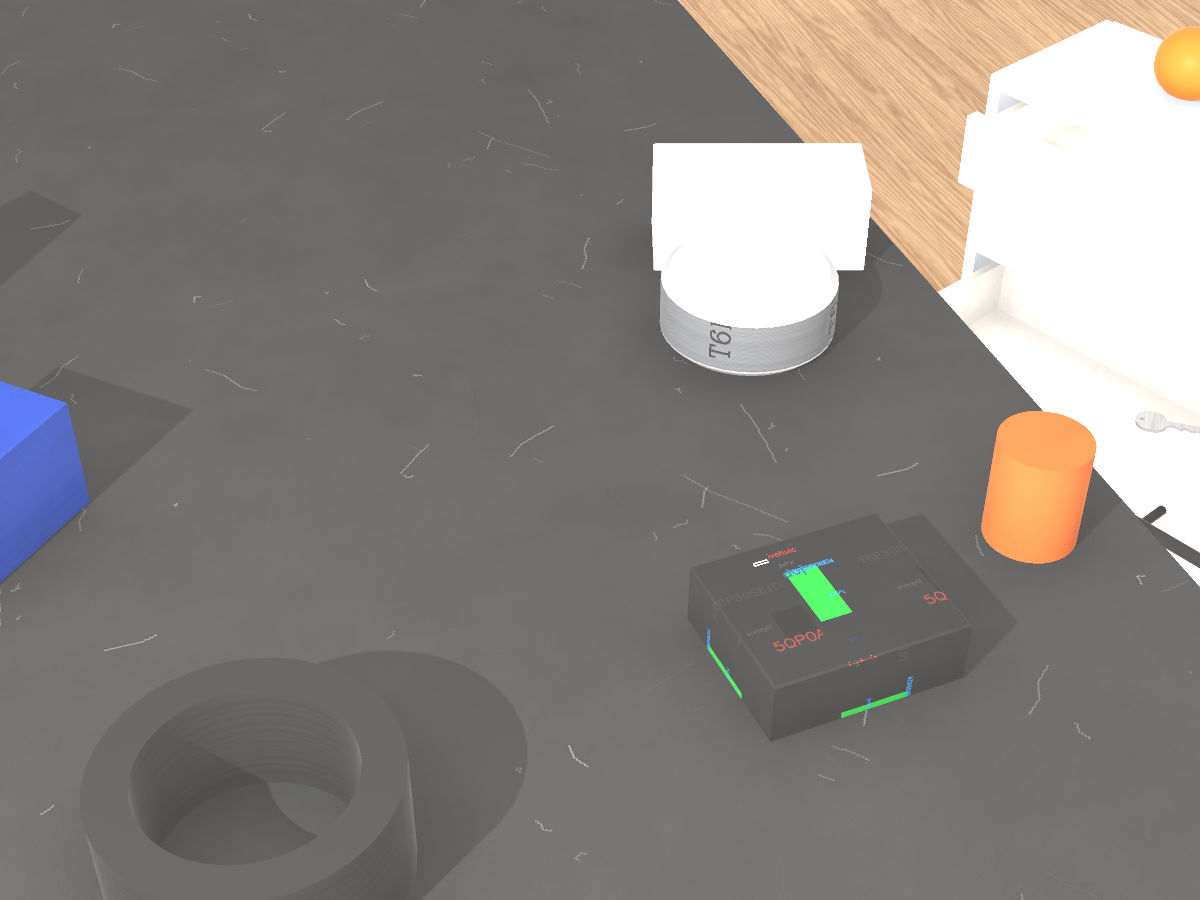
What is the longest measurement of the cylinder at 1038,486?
2.5 inches
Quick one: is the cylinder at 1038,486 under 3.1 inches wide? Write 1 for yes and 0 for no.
1
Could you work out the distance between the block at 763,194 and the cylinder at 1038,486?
9.5 inches
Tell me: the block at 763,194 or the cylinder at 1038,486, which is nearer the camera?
the cylinder
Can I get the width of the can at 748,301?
3.3 inches
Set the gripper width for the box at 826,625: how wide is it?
3.5 inches
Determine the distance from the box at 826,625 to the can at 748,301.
8.3 inches
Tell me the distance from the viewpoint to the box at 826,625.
26.4 inches
